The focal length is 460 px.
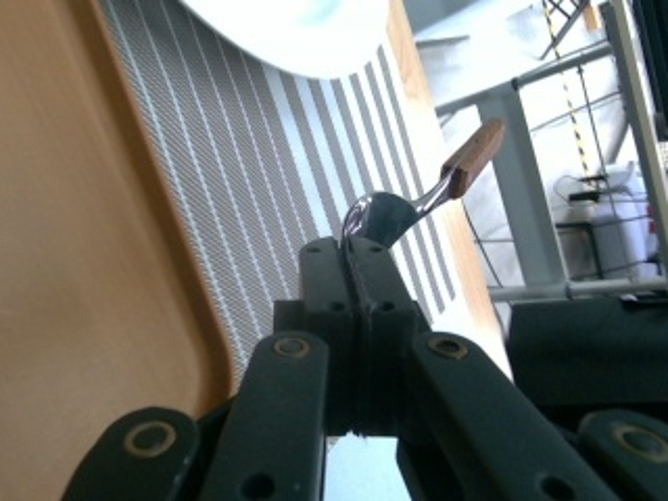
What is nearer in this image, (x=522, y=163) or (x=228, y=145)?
(x=228, y=145)

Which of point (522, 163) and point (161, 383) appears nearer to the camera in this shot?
point (161, 383)

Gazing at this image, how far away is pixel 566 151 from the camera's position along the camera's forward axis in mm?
2904

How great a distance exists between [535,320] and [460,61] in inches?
48.81

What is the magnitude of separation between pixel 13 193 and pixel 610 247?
3.239 m

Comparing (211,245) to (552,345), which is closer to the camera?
(211,245)

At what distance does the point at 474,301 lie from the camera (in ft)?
1.349

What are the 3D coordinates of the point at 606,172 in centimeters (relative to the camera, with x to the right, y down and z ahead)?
(163.0, -47.1, 284.3)

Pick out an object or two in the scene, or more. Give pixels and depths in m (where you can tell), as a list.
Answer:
- brown wooden handle [472,151]
- mat [276,188]: 0.224 m

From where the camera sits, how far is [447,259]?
0.370 meters

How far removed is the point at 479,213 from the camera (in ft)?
7.678

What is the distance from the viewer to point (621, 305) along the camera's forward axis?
66.46 inches

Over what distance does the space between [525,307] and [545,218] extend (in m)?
0.401

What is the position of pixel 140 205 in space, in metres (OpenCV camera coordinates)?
(-0.070, -0.016, 0.160)

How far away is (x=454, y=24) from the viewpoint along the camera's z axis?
174.9 cm

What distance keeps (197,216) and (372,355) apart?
12.6 centimetres

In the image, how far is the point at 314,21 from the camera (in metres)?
0.232

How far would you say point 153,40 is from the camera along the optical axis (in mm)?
176
